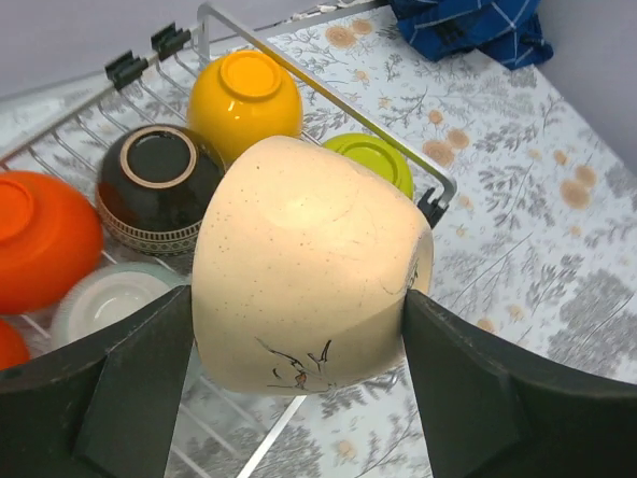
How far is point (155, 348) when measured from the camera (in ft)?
0.353

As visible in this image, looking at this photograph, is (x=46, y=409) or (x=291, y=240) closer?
(x=46, y=409)

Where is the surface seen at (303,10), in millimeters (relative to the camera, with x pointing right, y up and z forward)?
(-20, 307, 570)

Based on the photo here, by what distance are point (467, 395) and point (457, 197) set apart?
425 mm

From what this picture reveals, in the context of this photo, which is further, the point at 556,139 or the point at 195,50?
the point at 556,139

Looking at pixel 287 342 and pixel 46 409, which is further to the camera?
pixel 287 342

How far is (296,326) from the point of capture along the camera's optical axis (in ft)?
0.437

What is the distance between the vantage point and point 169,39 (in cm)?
38.2

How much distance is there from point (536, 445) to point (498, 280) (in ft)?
1.378

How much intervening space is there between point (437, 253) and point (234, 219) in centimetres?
34.7

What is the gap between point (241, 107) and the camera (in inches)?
13.75

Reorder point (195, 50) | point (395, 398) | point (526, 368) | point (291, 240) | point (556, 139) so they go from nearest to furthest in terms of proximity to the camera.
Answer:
point (526, 368) < point (291, 240) < point (395, 398) < point (195, 50) < point (556, 139)

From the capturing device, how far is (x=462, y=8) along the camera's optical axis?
1.609 feet

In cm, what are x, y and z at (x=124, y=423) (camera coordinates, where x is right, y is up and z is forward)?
(-4.2, -4.0, 8.8)

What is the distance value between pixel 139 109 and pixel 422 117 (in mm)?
327

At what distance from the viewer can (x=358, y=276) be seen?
0.132 metres

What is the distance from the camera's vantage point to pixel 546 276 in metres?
0.470

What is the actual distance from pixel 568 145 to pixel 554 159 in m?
0.038

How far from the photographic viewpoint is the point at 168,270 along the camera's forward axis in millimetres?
303

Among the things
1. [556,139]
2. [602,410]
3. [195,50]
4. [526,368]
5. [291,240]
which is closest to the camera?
[602,410]

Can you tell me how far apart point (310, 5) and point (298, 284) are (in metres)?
0.550

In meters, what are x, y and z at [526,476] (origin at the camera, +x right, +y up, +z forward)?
(0.034, -0.039, 0.069)

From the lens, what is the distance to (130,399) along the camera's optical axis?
9.2cm
